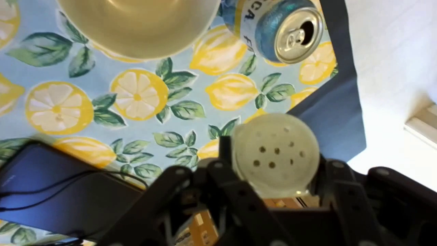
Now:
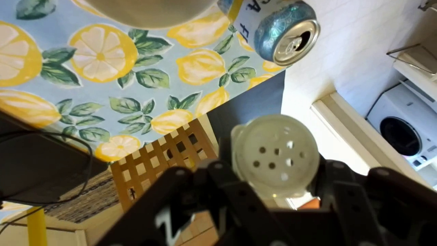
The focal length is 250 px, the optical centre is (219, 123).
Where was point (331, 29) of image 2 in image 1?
[404, 36]
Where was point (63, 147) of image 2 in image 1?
[123, 185]
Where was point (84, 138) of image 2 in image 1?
[140, 175]
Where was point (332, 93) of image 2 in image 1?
[429, 106]
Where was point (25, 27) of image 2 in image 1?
[76, 83]
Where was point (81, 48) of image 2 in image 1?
[120, 92]
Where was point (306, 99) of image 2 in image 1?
[395, 120]
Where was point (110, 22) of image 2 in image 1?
[138, 66]
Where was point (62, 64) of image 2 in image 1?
[108, 108]
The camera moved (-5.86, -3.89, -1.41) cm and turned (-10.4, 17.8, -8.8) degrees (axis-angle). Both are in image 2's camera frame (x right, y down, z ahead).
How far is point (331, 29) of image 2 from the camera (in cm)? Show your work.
In image 1: (404, 36)
Lens distortion: small
Without the rotation = (404, 36) rotated by (10.4, -17.8, 8.8) degrees = (324, 23)
Disparity in x = 324 - 331 = -7 px, too small to triangulate
Depth by eye ≈ 176.4 cm
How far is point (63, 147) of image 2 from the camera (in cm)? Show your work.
In image 1: (123, 185)
Lens distortion: small
Without the rotation = (123, 185) rotated by (10.4, -17.8, 8.8) degrees = (15, 121)
Disparity in x = 15 - 63 = -48 px
Pixels from centre = 15 - 219 = -204 px
Depth = (focal length * move right - pixels from centre * move ahead) / disparity = (250 * (-5.86) - (-204) * (-1.41)) / (-48) = (-1465 - 287.64) / (-48) = -1752.64 / (-48) = 36.5 cm
